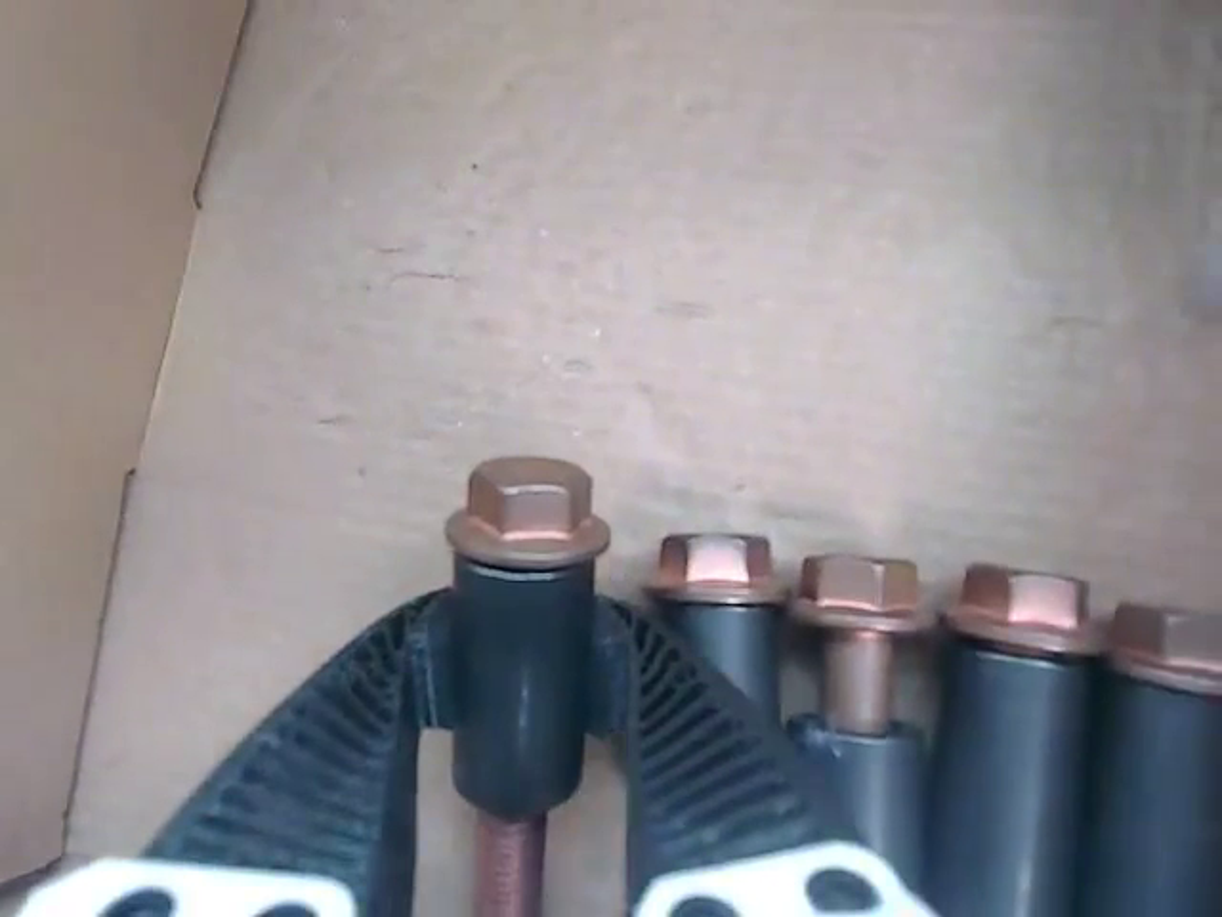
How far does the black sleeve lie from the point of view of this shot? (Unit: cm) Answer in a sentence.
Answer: Its depth is about 11.1 centimeters.
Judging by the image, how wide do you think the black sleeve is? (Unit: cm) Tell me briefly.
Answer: 1.8 centimeters or so.
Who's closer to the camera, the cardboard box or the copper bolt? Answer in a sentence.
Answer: That's the copper bolt.
